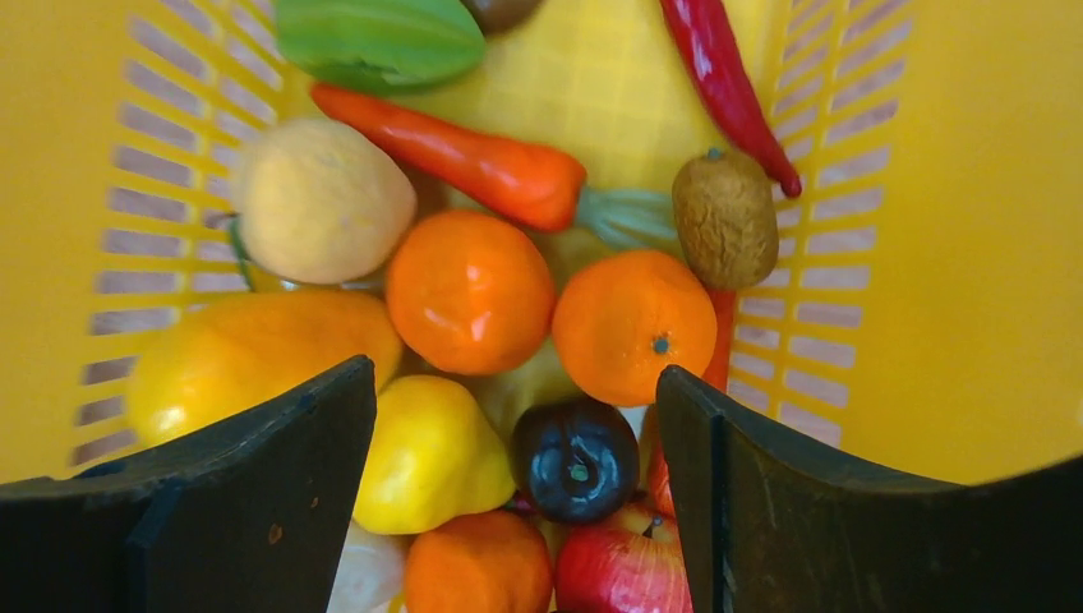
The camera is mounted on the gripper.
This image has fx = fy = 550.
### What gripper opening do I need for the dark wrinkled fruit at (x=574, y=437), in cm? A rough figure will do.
6 centimetres

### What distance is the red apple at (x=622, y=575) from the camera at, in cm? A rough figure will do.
24 centimetres

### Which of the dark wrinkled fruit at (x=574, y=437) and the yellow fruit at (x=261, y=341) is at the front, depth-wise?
the yellow fruit

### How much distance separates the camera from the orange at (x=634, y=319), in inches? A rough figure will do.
9 inches

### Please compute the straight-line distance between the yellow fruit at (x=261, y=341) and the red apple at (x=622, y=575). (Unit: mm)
179 millimetres

